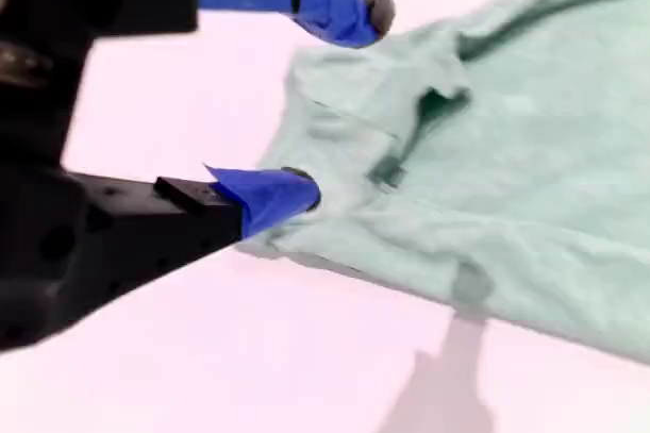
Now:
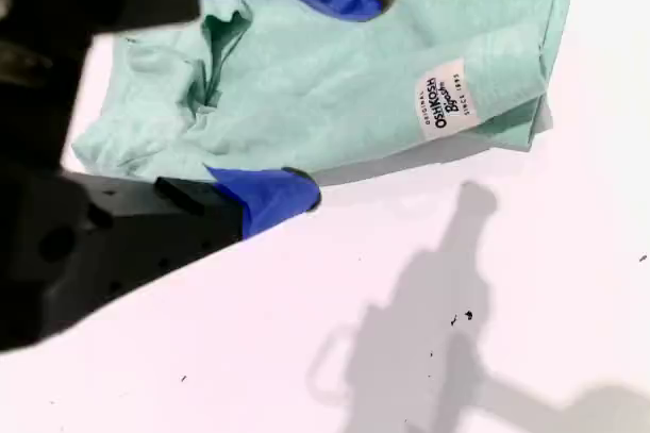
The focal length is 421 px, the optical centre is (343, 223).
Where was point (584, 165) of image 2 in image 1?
out of view
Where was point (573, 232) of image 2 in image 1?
out of view
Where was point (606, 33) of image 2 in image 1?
out of view
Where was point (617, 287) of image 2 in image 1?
out of view
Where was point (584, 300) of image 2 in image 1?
out of view
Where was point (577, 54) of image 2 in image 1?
out of view
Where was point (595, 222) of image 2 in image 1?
out of view
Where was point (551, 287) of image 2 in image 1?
out of view
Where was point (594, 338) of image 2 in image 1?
out of view
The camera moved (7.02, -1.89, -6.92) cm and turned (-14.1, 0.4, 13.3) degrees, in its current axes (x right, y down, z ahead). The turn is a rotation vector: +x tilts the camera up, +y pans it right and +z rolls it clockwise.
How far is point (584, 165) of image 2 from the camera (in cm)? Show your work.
Same point in image 1: out of view, so can't triangulate
Depth by eye ≈ 13.3 cm
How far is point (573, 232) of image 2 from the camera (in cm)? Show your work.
Same point in image 1: out of view, so can't triangulate
Depth by eye ≈ 13.7 cm
